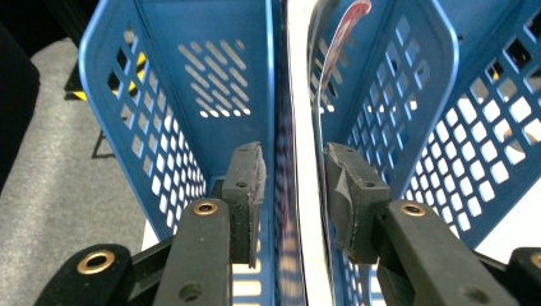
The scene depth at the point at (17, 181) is 1075 mm.
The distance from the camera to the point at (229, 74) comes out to 227 mm.
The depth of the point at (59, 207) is 1026 mm.
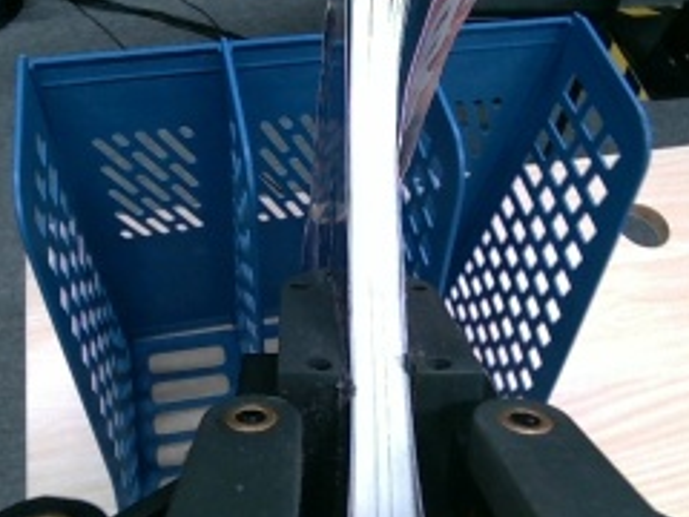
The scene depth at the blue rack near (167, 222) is 362 mm.
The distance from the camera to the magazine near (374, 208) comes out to 90 mm.
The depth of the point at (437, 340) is 89 mm.
